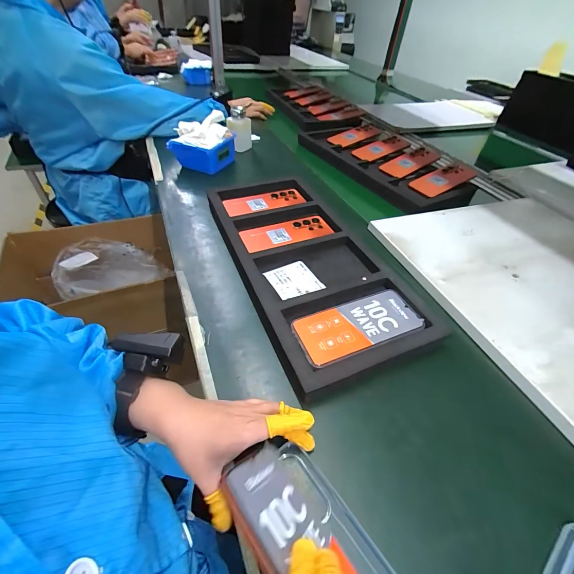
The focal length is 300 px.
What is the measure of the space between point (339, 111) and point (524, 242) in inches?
32.25

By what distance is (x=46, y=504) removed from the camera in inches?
6.89

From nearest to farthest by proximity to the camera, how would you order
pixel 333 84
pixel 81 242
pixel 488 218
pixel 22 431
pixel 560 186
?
pixel 22 431, pixel 488 218, pixel 560 186, pixel 81 242, pixel 333 84

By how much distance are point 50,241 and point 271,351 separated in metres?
0.77

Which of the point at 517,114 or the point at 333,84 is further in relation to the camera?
the point at 333,84

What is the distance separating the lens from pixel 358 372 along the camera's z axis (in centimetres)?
34.7

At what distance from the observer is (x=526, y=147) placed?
42.97 inches

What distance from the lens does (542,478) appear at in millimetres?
299

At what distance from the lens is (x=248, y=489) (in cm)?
22.9

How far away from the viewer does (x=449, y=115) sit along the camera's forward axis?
4.357ft

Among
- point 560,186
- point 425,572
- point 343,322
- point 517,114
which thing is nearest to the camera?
point 425,572

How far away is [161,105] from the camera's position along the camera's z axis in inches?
32.64

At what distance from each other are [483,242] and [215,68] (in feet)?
4.68

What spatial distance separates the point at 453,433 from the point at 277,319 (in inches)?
9.37

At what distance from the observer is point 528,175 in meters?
0.84

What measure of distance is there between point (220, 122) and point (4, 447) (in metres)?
0.76

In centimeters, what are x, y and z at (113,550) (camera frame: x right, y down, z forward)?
(-11.1, 16.8, 18.9)

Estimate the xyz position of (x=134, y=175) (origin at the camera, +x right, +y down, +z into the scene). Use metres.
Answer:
(-0.556, -0.408, 1.080)

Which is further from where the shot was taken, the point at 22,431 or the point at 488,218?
the point at 488,218

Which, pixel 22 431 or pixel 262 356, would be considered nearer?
pixel 22 431

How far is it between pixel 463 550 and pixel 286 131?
112.7 centimetres

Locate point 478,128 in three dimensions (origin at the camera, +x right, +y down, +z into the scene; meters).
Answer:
(0.765, -0.635, 1.186)

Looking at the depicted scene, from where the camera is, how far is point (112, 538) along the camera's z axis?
0.629 feet
